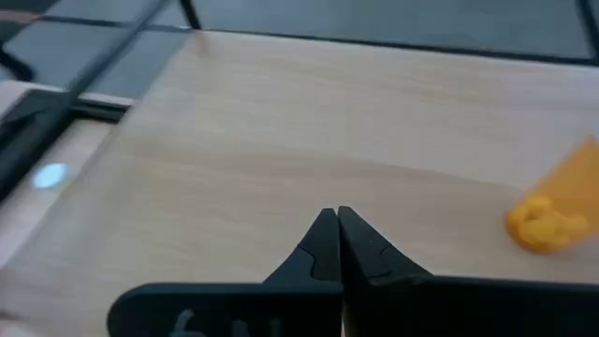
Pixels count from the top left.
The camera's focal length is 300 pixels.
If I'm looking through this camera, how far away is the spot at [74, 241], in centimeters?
14.0 centimeters
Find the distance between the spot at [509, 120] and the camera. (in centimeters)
15.4 centimeters
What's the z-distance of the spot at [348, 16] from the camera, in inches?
76.3 inches
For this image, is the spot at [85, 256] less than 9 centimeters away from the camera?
no
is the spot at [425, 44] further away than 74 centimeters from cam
yes
